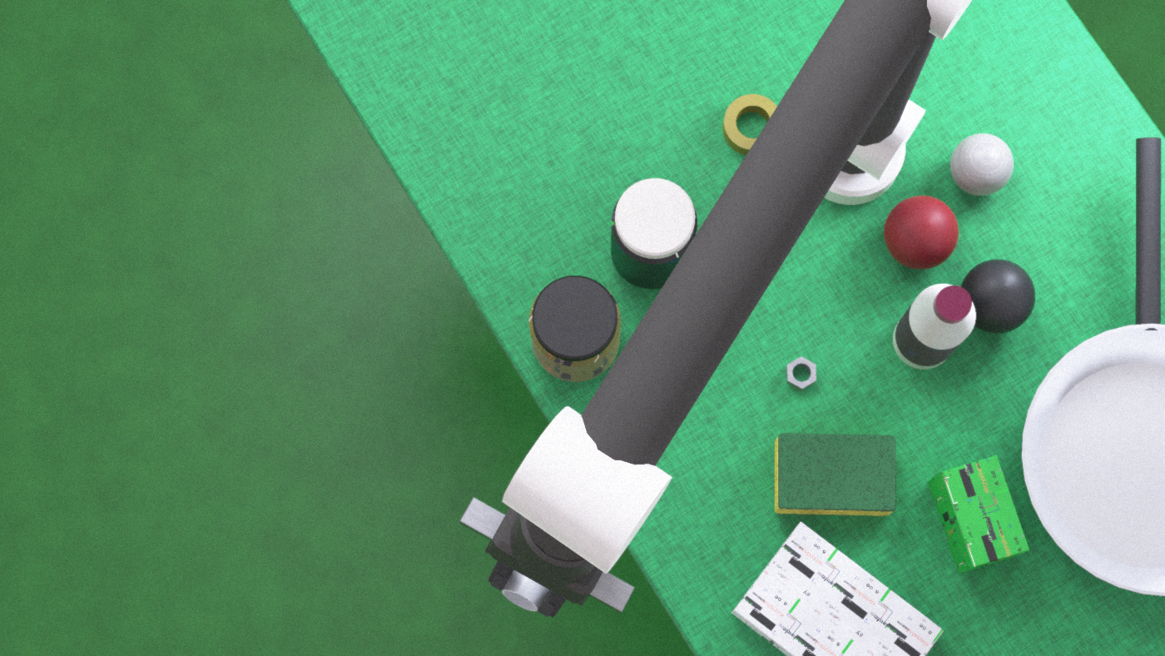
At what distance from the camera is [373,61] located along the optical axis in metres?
1.775

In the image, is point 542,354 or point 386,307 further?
point 386,307

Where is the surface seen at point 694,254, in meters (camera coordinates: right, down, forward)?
(0.070, -0.046, 1.171)

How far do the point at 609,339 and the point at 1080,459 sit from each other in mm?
442

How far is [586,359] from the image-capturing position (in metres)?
1.623

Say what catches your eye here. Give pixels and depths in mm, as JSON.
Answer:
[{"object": "jar", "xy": [651, 231], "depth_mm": 1614}, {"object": "ball", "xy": [999, 295], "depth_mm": 1657}]

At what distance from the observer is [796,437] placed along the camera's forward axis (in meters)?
1.657

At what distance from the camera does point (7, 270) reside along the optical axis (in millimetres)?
2626

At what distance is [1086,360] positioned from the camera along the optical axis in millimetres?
1686

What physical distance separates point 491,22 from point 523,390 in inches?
34.93

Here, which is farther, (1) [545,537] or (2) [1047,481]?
(2) [1047,481]

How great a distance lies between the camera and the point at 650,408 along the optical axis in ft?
3.776

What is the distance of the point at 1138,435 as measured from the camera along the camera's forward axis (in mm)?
1692

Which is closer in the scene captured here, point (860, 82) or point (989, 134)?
point (860, 82)

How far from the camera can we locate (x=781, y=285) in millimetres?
1727

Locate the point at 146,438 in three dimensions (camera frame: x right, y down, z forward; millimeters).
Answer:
(-597, 151, 2575)

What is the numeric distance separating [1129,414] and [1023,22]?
38.3cm

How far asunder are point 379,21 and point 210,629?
1.058 meters
